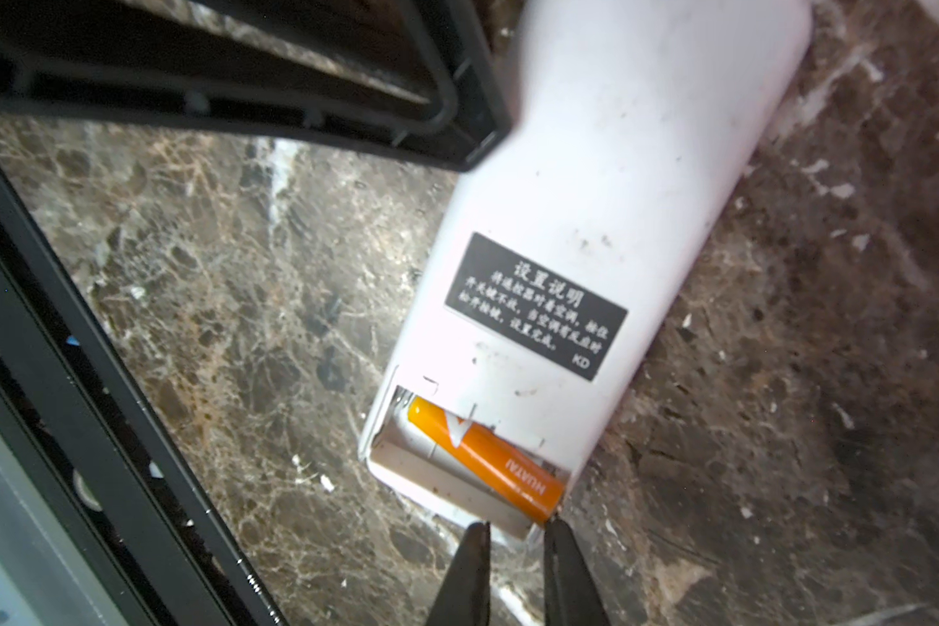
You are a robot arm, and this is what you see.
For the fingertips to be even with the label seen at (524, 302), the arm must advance 21 millimeters.
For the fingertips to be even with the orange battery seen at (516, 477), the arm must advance 8 millimeters.
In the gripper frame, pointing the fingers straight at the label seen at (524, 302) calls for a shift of 4 millimeters right and 47 millimeters up.
